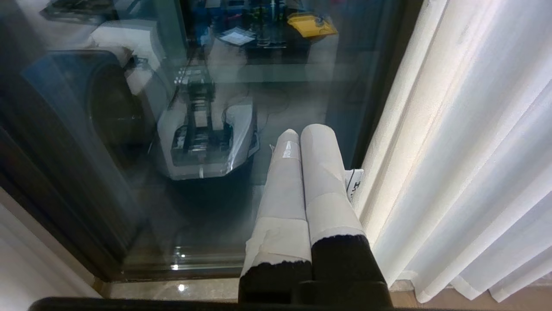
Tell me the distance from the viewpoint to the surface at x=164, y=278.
114.2 cm
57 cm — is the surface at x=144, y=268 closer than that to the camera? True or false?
False
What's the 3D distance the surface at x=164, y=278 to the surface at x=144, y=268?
9.0 cm
